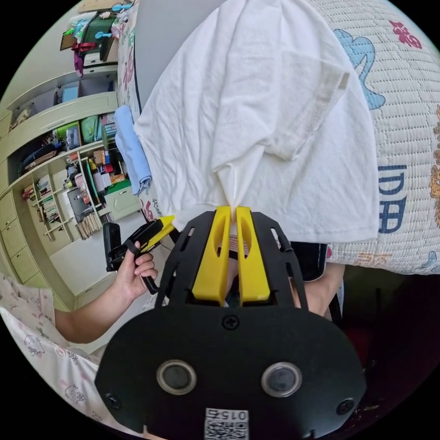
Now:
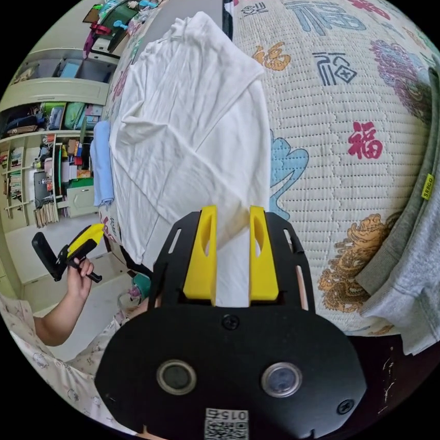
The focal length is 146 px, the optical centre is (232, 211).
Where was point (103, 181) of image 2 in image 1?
[137, 161]
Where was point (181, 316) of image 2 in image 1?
on the gripper
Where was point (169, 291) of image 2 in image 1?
on the gripper
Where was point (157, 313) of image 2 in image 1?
on the gripper
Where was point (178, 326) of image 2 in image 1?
on the gripper
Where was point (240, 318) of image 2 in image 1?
on the gripper
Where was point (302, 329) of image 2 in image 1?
on the gripper
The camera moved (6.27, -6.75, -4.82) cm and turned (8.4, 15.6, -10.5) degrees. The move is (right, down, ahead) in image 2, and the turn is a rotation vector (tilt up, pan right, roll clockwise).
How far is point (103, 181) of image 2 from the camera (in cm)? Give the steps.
In image 1: (137, 161)
Lens distortion: too large to triangulate
Depth ≈ 38.1 cm
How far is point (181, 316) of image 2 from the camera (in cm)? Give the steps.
In image 1: it moves with the camera, so can't triangulate
Depth ≈ 4.5 cm
